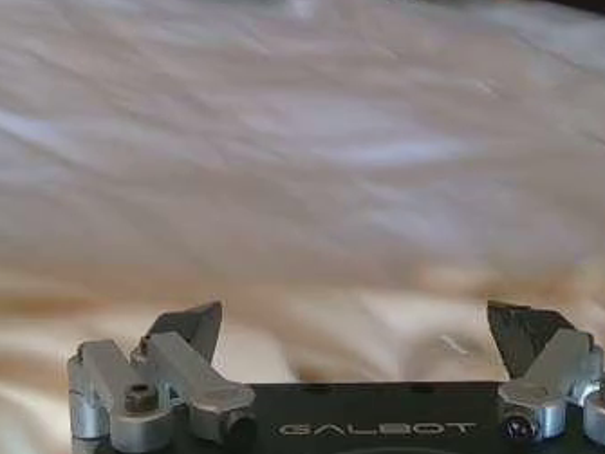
Pick the nearer of the bed near column 280, row 131 and the spot at column 286, row 216.
Answer:
spot at column 286, row 216
What's the depth of the spot at column 483, row 17 in this frame? (in metres) Number only.
Answer:
1.853
Which object, the spot at column 517, row 73 or the spot at column 250, row 141, has more distance to the camera?
Answer:
spot at column 517, row 73
Depth difference? the spot at column 490, row 42 vs. the spot at column 401, row 246. (in metres) Number only.
Answer:
0.717
How far would I have to move to get from the spot at column 286, row 216 to the bed near column 280, row 131 in a straight line? (in metres) Number only.
Answer:
0.235
Tell me the distance between the spot at column 401, row 246 and the spot at column 483, row 17. (in metres) Number only.
Answer:
1.465
Estimate the real-world distance between the spot at column 490, row 42 and the spot at column 46, row 118. (in metres) Number only.
Answer:
0.884
How far is the spot at column 46, row 118 from where the picture was taken? (in metres) Number only.
Answer:
0.672
